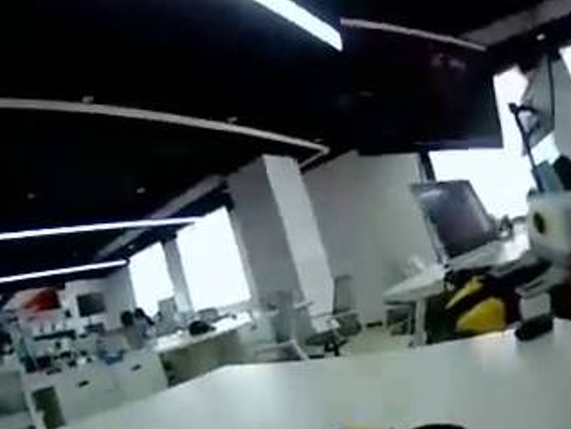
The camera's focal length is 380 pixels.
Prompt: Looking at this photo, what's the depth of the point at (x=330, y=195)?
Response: The point at (x=330, y=195) lies at roughly 575 centimetres from the camera.

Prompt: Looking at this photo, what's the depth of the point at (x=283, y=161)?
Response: The point at (x=283, y=161) lies at roughly 539 centimetres from the camera.

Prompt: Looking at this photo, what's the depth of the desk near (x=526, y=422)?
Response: The desk near (x=526, y=422) lies at roughly 33 centimetres from the camera.

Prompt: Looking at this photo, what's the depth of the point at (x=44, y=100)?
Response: The point at (x=44, y=100) lies at roughly 236 centimetres from the camera.

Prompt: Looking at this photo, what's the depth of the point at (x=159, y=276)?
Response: The point at (x=159, y=276) lies at roughly 568 centimetres from the camera.

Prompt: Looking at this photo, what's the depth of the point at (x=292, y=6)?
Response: The point at (x=292, y=6) lies at roughly 222 centimetres from the camera.

